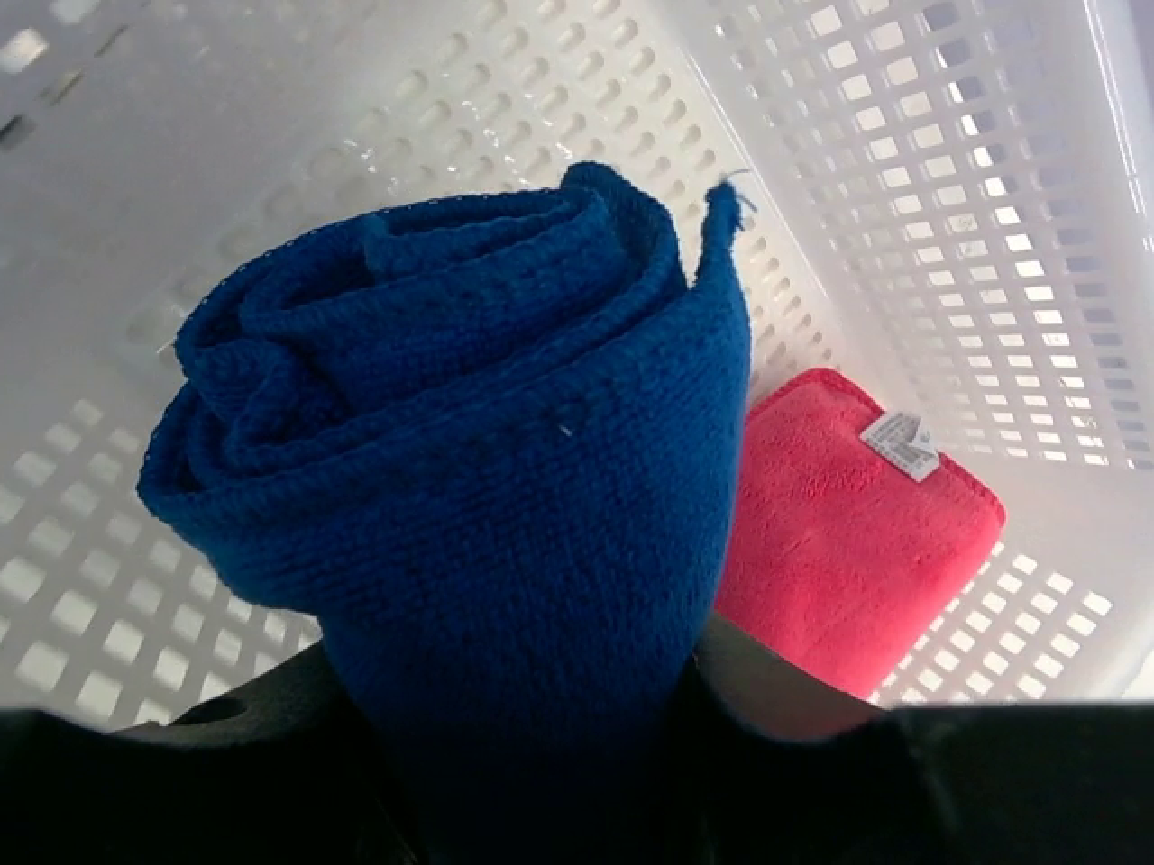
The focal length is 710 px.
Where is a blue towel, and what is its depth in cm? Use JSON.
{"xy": [451, 433], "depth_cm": 6.2}
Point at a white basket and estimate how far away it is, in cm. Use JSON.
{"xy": [137, 116], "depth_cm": 16.5}
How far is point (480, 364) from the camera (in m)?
0.07
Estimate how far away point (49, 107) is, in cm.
15.8
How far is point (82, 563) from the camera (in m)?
0.19
